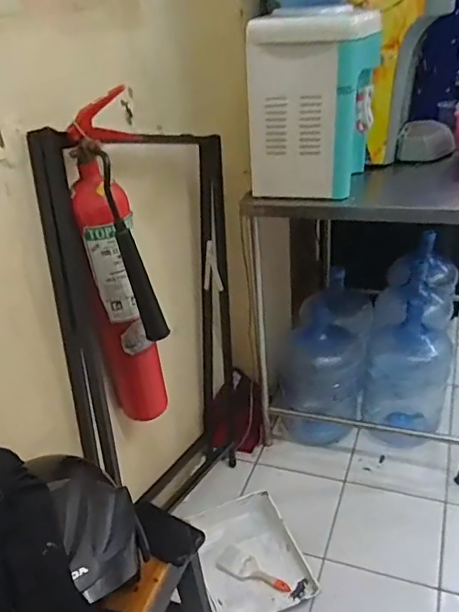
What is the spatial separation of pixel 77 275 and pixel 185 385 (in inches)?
30.87

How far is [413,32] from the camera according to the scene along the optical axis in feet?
4.64

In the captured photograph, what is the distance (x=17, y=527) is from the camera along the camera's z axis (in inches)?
25.03

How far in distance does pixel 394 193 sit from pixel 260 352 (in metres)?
0.65

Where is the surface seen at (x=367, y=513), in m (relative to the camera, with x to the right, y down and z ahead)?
(0.432, 0.648, 1.472)

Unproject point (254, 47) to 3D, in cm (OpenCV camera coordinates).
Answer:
(5.5, -54.9, 123.3)

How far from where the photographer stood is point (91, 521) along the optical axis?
2.234 feet

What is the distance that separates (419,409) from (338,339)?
400 millimetres

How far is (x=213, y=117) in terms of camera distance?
160.1 cm

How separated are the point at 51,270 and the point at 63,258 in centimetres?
3.5

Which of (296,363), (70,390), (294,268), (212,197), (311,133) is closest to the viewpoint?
(70,390)

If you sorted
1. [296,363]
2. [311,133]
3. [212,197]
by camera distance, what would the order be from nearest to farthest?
[311,133]
[212,197]
[296,363]

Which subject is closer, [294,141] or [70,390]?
[70,390]

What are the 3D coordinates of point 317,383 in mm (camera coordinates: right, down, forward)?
(309, 279, 1743)

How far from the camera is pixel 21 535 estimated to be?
2.058 feet

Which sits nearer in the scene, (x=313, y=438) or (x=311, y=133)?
(x=311, y=133)

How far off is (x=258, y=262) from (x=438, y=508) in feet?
2.99

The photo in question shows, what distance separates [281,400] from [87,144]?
3.699ft

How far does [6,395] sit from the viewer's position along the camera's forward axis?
873 mm

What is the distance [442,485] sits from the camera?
1.58 metres

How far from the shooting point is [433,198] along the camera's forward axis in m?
1.70

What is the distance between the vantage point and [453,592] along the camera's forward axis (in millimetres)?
1206
